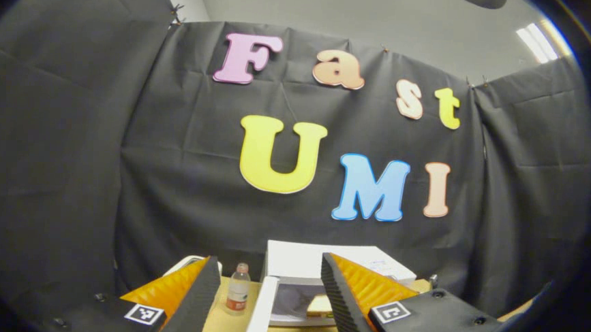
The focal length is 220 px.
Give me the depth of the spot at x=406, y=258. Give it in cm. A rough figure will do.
88 centimeters

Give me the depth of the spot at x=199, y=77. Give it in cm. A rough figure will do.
85 centimeters

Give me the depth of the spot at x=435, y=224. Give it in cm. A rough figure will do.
92 centimeters

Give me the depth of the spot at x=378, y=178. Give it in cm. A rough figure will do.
93 centimeters

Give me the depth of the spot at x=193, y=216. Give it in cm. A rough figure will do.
75 centimeters

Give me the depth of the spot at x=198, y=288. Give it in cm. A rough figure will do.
10 centimeters

